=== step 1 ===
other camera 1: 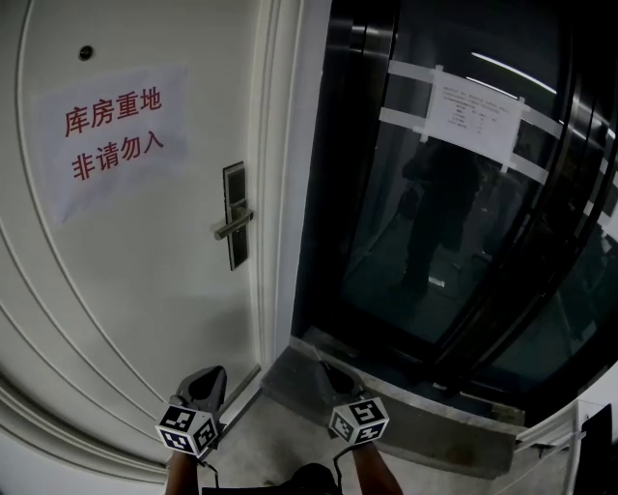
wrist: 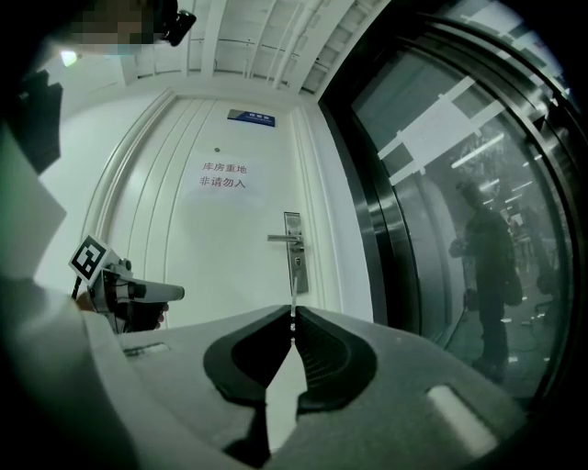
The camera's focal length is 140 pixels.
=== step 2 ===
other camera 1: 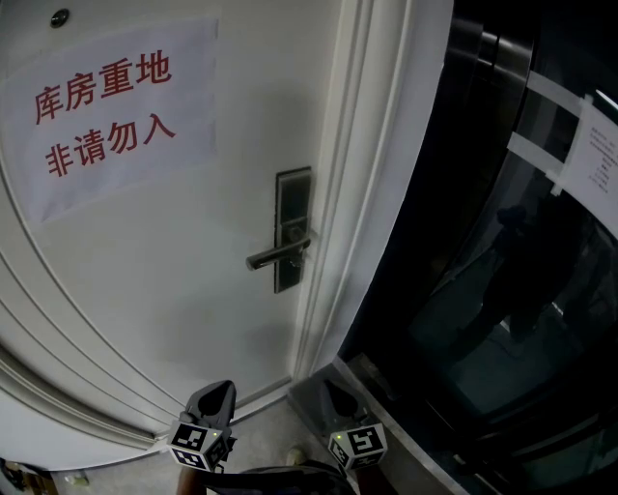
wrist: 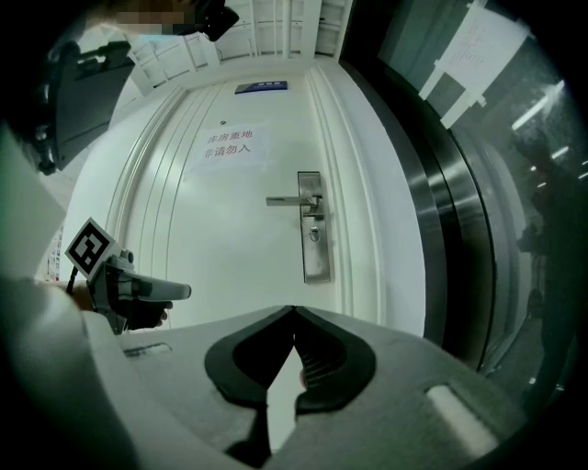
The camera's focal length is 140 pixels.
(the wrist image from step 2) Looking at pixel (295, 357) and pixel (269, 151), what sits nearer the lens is pixel (295, 357).
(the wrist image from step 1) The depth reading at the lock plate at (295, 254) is 52.7 cm.
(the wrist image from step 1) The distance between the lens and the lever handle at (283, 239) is 46.4 cm.
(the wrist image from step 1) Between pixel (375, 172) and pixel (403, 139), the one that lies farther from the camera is pixel (375, 172).
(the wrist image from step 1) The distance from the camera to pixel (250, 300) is 43.0 cm.
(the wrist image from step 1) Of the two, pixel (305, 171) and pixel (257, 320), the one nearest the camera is pixel (257, 320).
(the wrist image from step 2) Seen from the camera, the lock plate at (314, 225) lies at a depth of 37.4 cm.
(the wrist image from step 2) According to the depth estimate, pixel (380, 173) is 38.7 cm from the camera.
